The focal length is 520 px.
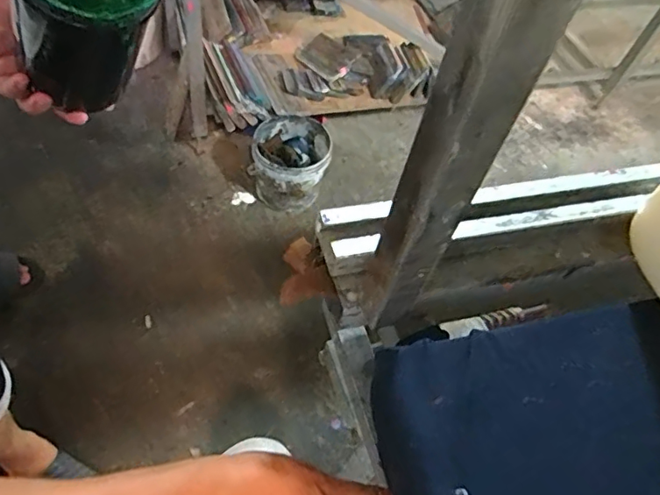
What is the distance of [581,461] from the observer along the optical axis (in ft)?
1.264

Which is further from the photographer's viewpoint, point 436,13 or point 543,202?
point 436,13

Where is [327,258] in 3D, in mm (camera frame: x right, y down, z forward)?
(-4, 8, 449)

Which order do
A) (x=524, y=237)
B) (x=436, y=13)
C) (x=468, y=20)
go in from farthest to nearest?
(x=436, y=13), (x=524, y=237), (x=468, y=20)

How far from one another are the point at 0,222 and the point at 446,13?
1.756 metres

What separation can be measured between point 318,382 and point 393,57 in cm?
102.2

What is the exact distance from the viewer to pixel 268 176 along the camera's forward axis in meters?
1.457

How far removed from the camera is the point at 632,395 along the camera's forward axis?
41.2 centimetres

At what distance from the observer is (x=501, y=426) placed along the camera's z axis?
1.287ft

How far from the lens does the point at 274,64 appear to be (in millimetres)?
1667

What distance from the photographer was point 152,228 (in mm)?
1504

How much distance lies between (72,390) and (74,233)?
476mm

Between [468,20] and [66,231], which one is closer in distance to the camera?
[468,20]

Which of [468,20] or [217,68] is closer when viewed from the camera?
[468,20]

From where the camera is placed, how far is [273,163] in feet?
4.678

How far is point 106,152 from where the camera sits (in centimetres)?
161.9

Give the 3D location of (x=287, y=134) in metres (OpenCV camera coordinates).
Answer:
(-0.136, -0.350, 1.570)

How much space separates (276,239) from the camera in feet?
4.977

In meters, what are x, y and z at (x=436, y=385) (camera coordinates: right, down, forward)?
(0.078, 0.102, 0.402)

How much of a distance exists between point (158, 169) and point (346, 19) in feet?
3.017

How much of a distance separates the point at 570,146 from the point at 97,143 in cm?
171.8

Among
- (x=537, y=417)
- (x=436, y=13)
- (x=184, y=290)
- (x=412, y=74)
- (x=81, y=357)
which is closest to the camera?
(x=537, y=417)

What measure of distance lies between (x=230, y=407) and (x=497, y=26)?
1151 millimetres
